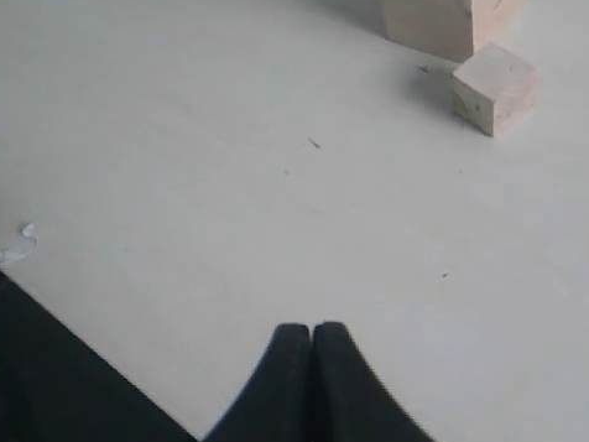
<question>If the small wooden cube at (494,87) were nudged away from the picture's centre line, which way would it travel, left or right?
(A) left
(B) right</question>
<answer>B</answer>
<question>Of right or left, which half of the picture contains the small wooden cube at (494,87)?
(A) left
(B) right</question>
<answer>B</answer>
